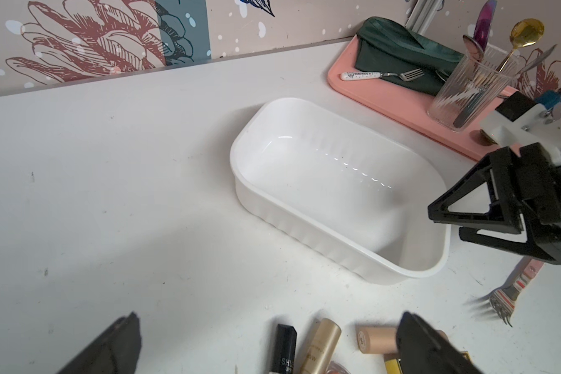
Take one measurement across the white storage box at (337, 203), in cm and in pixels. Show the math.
True size ≈ 17.1 cm
Edge pixels: (312, 248), (379, 134)
Apparent size = √((379 - 312)² + (248 - 134)²) = 132 px
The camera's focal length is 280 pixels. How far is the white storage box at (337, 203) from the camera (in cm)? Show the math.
Distance = focal length × true size / apparent size = 280 × 17.1 / 132 = 36.3 cm
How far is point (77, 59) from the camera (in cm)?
44.5
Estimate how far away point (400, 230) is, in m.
0.360
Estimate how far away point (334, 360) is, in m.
0.264
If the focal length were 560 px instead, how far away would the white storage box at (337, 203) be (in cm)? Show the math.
Distance = focal length × true size / apparent size = 560 × 17.1 / 132 = 72.5 cm
